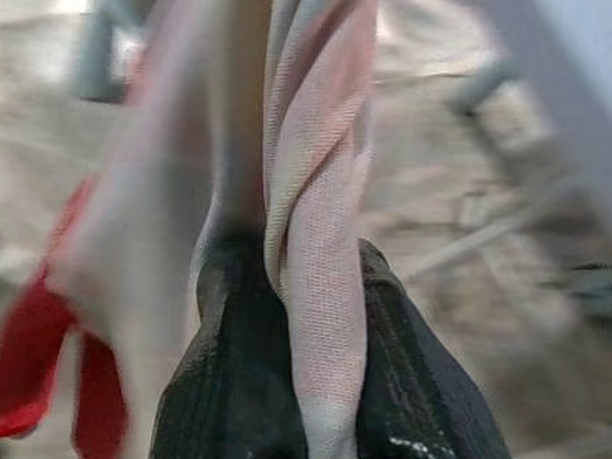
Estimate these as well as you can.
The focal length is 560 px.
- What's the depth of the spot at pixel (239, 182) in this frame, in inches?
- It's 3.5 inches away.
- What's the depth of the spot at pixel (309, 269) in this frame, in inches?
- It's 2.4 inches away.
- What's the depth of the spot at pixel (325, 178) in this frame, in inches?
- It's 2.5 inches away.
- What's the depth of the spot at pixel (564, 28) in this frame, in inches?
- It's 13.6 inches away.
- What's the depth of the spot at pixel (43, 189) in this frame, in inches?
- It's 34.0 inches away.
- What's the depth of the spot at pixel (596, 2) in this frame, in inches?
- It's 14.9 inches away.
